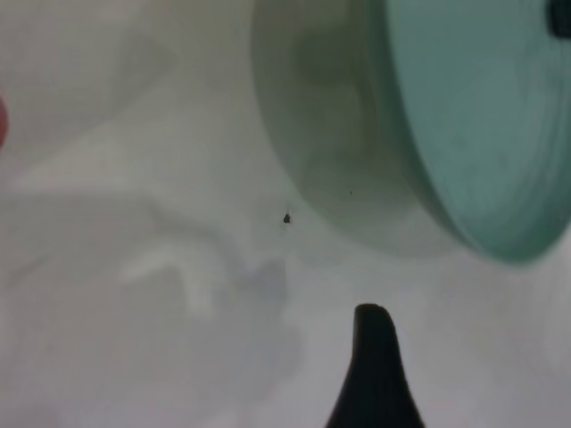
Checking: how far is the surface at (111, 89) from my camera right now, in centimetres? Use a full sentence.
The surface at (111, 89) appears at a camera distance of 25 centimetres.
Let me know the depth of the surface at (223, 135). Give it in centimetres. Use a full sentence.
From the lens, the surface at (223, 135) is about 27 centimetres away.
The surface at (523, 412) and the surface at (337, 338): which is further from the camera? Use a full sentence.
Measured from the camera, the farther of the surface at (523, 412) and the surface at (337, 338) is the surface at (523, 412).
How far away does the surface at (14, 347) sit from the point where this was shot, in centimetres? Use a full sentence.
The depth at the surface at (14, 347) is 22 centimetres.
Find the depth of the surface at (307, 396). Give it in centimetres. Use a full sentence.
The camera is separated from the surface at (307, 396) by 28 centimetres.
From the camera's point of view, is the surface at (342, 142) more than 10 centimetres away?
yes
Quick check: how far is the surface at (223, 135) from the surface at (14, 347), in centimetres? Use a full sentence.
A string stretched from the surface at (223, 135) to the surface at (14, 347) would measure 13 centimetres.
